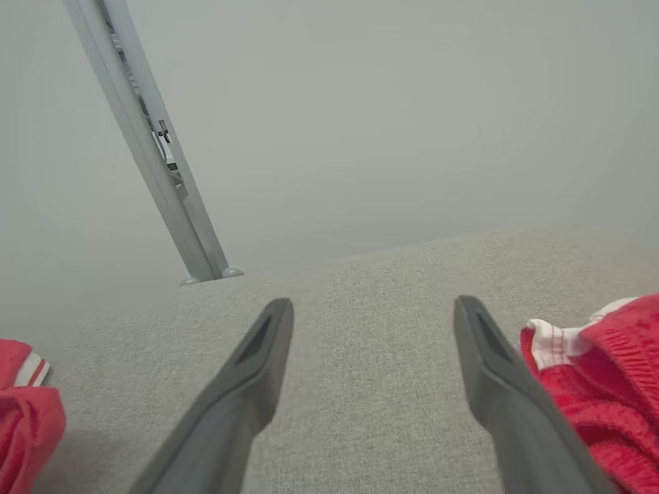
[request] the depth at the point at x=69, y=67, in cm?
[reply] 60
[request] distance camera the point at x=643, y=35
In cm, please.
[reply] 53
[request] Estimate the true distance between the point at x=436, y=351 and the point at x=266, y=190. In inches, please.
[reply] 19
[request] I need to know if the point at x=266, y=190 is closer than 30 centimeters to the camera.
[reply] No
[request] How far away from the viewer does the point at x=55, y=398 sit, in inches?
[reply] 8
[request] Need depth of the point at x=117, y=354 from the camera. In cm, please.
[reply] 32
